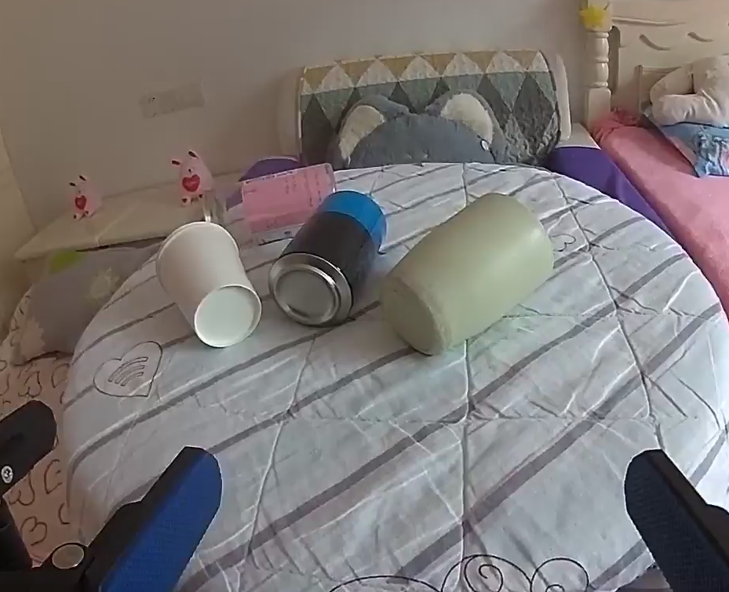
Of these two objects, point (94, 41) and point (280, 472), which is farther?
point (94, 41)

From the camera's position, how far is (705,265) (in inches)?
24.78

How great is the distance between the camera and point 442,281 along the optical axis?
0.967 feet

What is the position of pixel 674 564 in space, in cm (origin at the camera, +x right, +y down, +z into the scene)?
(6.0, 5.4, 7.1)

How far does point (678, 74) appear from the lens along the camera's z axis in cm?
102.0

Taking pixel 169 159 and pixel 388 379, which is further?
pixel 169 159

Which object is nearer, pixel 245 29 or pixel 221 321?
pixel 221 321

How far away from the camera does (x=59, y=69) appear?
4.775 feet

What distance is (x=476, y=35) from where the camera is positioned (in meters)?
1.210

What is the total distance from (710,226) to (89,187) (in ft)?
6.160

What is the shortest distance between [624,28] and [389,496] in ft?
4.529

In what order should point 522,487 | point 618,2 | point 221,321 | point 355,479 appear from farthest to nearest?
point 618,2, point 221,321, point 355,479, point 522,487

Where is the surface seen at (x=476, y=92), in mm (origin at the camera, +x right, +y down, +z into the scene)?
(265, -504, 1098)

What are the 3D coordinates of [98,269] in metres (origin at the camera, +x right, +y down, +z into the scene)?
(-0.747, -0.081, 1.209)

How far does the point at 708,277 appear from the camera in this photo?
61.5 centimetres

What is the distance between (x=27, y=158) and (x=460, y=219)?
2.151m

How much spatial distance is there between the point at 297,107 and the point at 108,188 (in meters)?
0.955

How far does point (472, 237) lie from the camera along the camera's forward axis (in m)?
0.309

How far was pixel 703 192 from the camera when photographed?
80.2cm

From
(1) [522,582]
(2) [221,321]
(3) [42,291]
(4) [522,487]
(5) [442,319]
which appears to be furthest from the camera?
(3) [42,291]

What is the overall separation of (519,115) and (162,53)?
1166 mm

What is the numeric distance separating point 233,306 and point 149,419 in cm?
10.2

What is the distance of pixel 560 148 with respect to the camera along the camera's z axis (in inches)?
41.82
